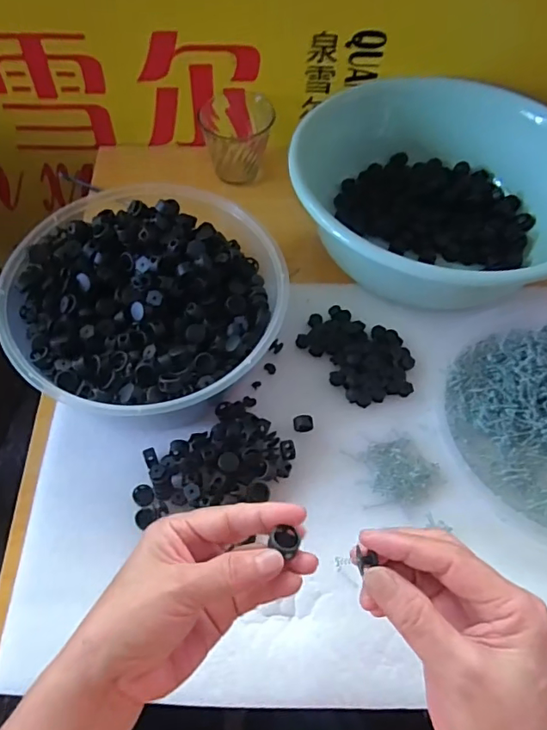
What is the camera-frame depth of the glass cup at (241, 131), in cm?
63.1
